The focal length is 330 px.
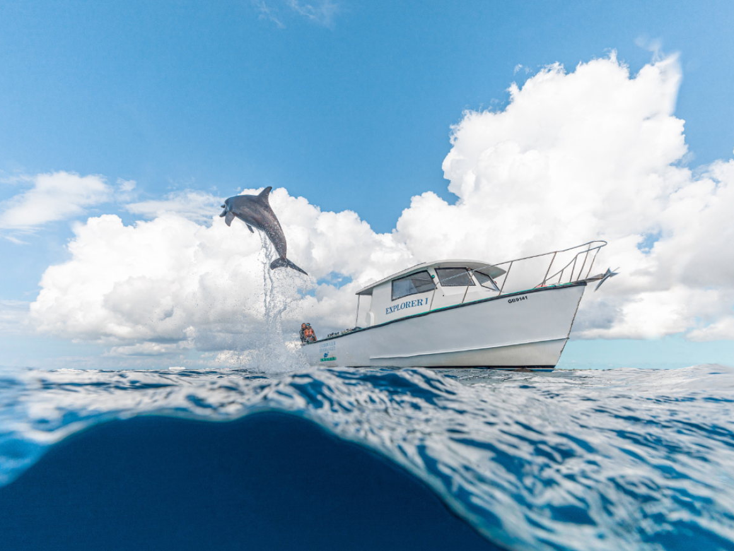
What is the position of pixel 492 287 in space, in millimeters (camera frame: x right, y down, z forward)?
(3980, 431, 10541)

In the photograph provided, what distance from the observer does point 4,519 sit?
2.40 meters

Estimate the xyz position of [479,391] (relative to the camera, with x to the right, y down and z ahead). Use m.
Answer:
(1.48, 1.54, 4.35)

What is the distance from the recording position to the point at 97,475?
2.62 meters

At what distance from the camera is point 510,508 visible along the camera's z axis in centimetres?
234

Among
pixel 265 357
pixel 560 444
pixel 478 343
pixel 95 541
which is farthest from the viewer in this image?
pixel 265 357

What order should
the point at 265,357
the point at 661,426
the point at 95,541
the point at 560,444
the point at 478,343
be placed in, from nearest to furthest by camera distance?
1. the point at 95,541
2. the point at 560,444
3. the point at 661,426
4. the point at 478,343
5. the point at 265,357

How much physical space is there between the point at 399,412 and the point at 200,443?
1.87 meters

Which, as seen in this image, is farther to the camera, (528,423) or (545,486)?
(528,423)

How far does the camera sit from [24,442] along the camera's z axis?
2.52 metres

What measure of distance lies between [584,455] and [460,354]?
564 cm

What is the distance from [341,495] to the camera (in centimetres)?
279

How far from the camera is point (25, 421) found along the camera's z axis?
2619 millimetres

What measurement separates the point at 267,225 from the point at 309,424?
9.94m

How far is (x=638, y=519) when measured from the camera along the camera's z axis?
2.24 m

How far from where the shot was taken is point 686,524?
2225 millimetres

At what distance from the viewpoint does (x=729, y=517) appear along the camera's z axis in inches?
89.6

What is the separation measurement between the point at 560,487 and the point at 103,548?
3.23 metres

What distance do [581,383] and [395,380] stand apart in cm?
412

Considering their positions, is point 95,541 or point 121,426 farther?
point 121,426

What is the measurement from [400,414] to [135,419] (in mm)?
2422

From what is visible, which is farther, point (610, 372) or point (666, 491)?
point (610, 372)

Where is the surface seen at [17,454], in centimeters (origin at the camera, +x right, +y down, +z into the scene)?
(-260, 134, 250)
